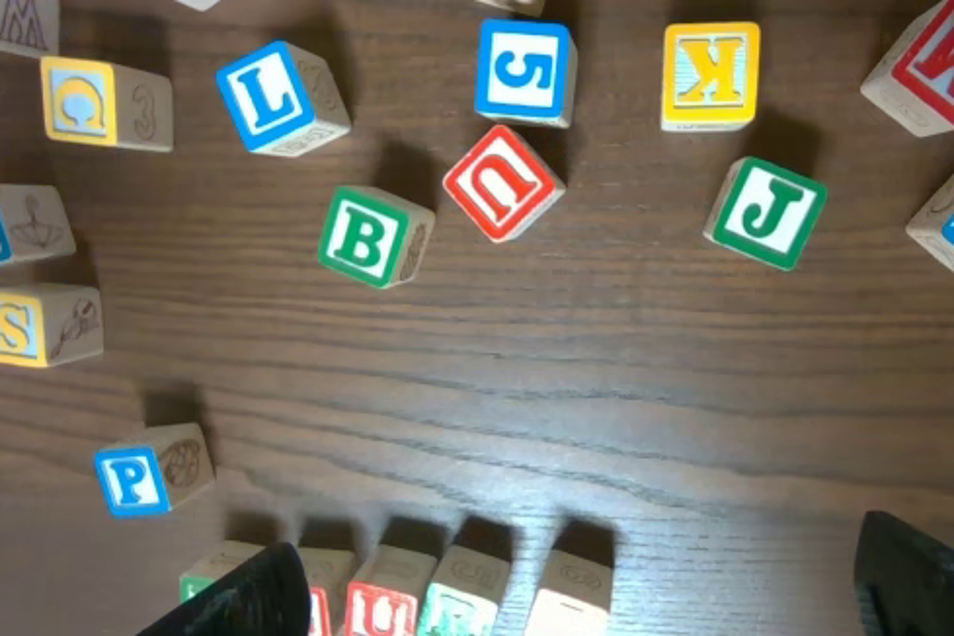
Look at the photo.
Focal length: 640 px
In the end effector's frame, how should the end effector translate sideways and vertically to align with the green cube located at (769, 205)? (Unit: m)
0.068m to the right; 0.027m up
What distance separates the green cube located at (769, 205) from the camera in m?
0.210m
